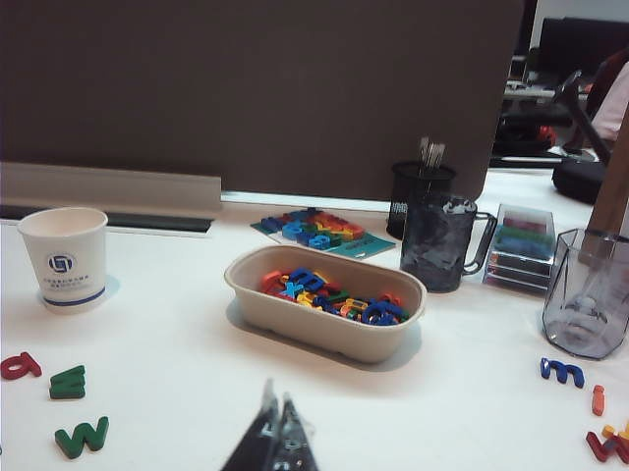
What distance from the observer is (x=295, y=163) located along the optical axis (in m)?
0.712

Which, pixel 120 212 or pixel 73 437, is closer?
pixel 73 437

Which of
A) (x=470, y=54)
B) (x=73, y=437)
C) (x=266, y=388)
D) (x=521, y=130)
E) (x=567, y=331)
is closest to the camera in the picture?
(x=73, y=437)

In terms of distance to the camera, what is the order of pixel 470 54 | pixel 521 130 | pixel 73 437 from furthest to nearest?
1. pixel 521 130
2. pixel 470 54
3. pixel 73 437

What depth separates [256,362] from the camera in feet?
1.248

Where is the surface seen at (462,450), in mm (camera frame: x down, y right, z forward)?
(149, 98, 309)

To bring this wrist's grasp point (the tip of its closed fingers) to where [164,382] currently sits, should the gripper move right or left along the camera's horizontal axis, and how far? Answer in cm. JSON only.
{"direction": "left", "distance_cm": 11.3}

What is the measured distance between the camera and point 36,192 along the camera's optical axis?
701 mm

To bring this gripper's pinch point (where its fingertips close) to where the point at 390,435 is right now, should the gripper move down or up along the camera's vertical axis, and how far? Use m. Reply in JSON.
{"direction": "down", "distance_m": 0.105}

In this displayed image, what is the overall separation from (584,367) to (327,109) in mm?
469

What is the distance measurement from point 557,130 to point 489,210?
0.548 m

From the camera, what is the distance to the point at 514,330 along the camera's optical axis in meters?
0.450

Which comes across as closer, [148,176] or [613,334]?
[613,334]

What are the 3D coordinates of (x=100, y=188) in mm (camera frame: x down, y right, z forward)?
(-70, -341, 697)

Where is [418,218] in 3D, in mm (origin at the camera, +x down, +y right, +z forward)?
(-17, 107, 487)

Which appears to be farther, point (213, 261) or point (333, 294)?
point (213, 261)

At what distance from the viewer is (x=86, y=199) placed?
703 millimetres

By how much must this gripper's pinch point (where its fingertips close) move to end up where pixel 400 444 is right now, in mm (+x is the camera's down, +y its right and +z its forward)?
(109, 64, 215)

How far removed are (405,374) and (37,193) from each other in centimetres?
63.3

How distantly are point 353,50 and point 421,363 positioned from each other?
0.450 metres

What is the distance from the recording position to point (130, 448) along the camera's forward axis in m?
0.294

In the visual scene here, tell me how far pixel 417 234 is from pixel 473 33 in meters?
0.324

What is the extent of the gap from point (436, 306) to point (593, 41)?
392.1cm

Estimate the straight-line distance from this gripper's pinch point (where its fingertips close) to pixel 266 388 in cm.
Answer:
27.2

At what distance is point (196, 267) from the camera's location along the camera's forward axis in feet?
1.738

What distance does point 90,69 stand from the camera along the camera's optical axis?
2.156 ft

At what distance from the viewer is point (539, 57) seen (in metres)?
4.003
